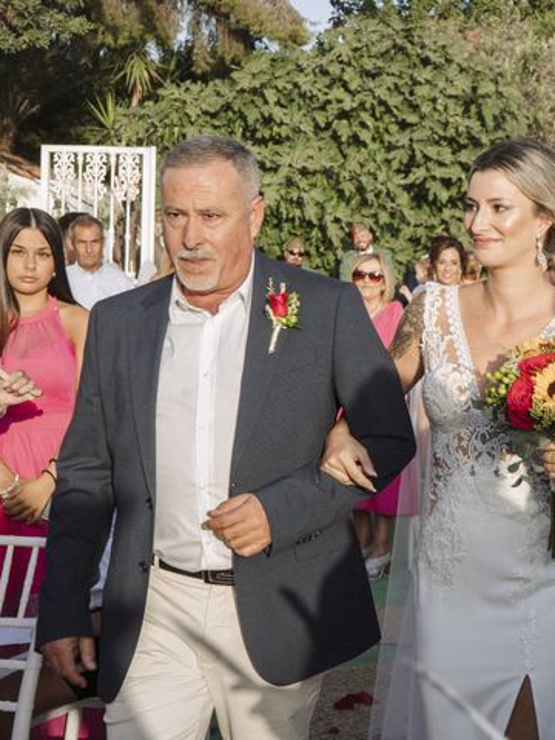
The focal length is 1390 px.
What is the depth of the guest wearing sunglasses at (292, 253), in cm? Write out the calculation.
Opposite edges: (294, 236), (294, 265)
True span ≈ 33.3 cm
Span in the image = 265 − 236 = 29 px
Distance from the camera = focal length × true span / span in the image = 1390 × 33.3 / 29 = 1596.1 cm
